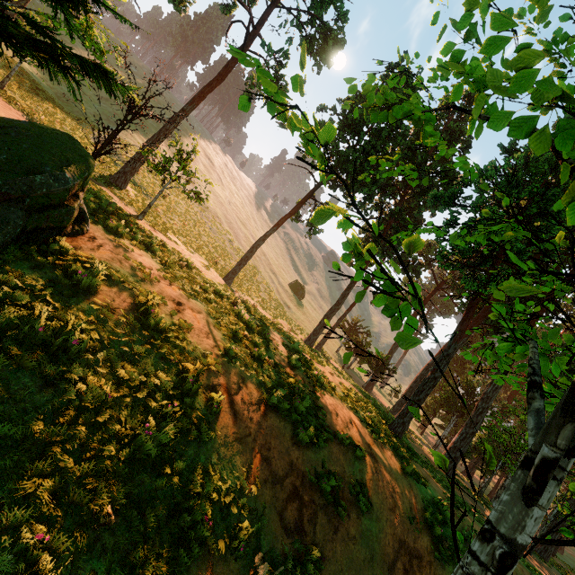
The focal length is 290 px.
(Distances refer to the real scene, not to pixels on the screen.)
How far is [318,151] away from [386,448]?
1222cm

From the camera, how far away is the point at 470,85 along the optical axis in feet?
17.2

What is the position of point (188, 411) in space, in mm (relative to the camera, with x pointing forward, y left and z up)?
(6184, 2135, -2657)

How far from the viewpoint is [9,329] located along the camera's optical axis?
4.80 meters

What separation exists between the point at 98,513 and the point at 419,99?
8560 millimetres

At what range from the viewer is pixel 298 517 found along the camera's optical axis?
22.9 ft

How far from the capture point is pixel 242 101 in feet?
7.64

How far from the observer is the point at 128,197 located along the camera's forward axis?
1933 cm

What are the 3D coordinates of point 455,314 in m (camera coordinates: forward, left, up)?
(59.78, -35.03, -5.51)

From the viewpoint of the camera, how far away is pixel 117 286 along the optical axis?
735 centimetres

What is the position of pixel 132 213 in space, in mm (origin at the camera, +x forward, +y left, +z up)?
(16203, 8734, 4177)

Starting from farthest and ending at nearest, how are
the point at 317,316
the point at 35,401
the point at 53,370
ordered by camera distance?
the point at 317,316 > the point at 53,370 > the point at 35,401

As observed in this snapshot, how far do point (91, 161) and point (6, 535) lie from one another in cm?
749

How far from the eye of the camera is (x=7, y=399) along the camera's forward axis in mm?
4008

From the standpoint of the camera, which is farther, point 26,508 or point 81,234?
point 81,234

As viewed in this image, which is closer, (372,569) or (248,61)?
(248,61)

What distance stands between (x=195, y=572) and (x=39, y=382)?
4006 mm

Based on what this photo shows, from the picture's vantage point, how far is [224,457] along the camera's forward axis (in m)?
6.38

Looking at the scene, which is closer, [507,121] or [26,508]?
[507,121]

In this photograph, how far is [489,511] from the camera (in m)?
19.1

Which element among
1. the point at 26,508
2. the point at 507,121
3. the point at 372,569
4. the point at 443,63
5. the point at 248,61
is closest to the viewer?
the point at 507,121

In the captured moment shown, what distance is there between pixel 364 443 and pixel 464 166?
377 inches

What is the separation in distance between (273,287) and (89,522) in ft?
130
